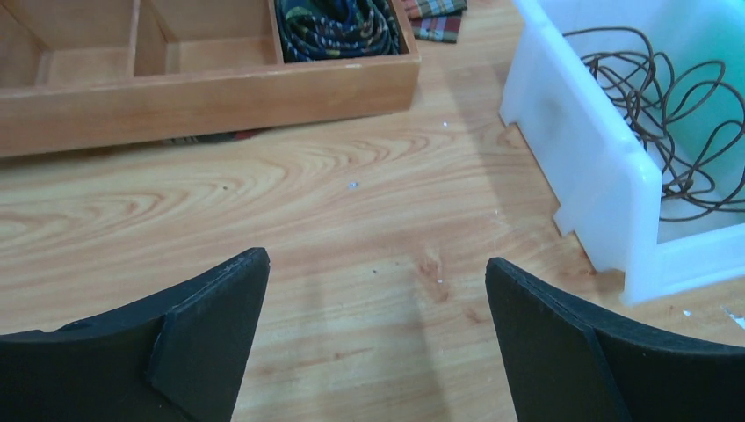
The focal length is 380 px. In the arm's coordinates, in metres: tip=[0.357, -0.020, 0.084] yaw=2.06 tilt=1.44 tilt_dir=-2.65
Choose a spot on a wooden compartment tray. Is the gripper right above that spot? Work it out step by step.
Wooden compartment tray: pixel (127, 70)
Spot straight below the gripper: (386, 317)
Gap right in the image ~ -0.147 m
Gap up in the image ~ 0.120 m
Image right, in the arm's axes = (cos(yaw), sin(yaw)) = (cos(2.06), sin(2.06)) = (-0.470, 0.883)
Image up, in the arm's axes = (-sin(yaw), cos(yaw)) = (-0.883, -0.470)
Move = gap right * image right + gap up * image up = -0.147 * (-0.470, 0.883) + 0.120 * (-0.883, -0.470) = (-0.037, -0.186) m
New position = tip + move = (0.357, -0.020) + (-0.037, -0.186) = (0.320, -0.206) m
Length of the move = sqrt((-0.037)**2 + (-0.186)**2) = 0.190 m
Lined up (within 0.02 m)? 0.190 >= 0.02, so no
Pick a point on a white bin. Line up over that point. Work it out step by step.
White bin: pixel (676, 257)
Spot straight below the gripper: (386, 317)
Gap right in the image ~ 0.139 m
Gap up in the image ~ 0.016 m
Image right, in the arm's axes = (cos(yaw), sin(yaw)) = (cos(2.06), sin(2.06)) = (-0.470, 0.883)
Image up, in the arm's axes = (-sin(yaw), cos(yaw)) = (-0.883, -0.470)
Move = gap right * image right + gap up * image up = 0.139 * (-0.470, 0.883) + 0.016 * (-0.883, -0.470) = (-0.079, 0.115) m
New position = tip + move = (0.357, -0.020) + (-0.079, 0.115) = (0.278, 0.095) m
Length of the move = sqrt((-0.079)**2 + 0.115**2) = 0.140 m
Already lined up (within 0.02 m)? 0.140 >= 0.02, so no
